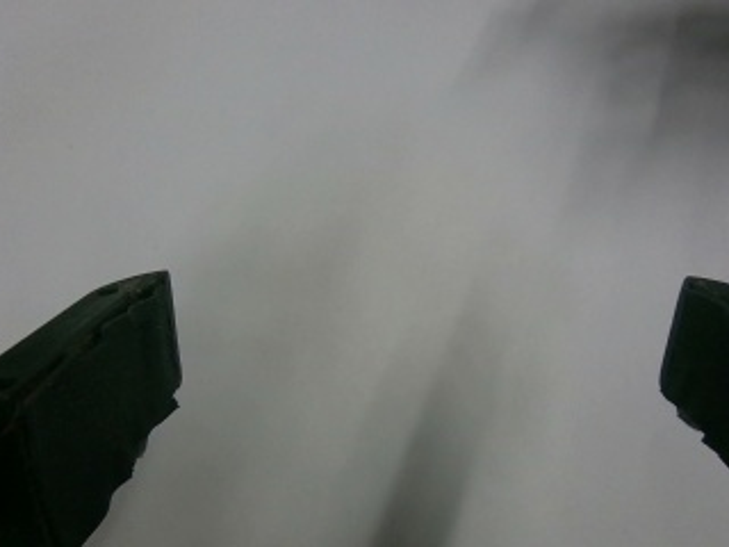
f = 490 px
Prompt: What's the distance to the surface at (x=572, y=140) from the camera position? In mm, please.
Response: Roughly 222 millimetres.

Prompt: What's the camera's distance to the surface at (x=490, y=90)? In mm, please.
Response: Somewhere near 235 millimetres.

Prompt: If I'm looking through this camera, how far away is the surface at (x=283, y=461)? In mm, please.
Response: Depth: 156 millimetres.

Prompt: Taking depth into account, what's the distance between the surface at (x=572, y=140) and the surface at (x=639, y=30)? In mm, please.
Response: My estimate is 92 millimetres.

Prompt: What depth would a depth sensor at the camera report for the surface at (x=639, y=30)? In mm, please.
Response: It's 257 millimetres away.

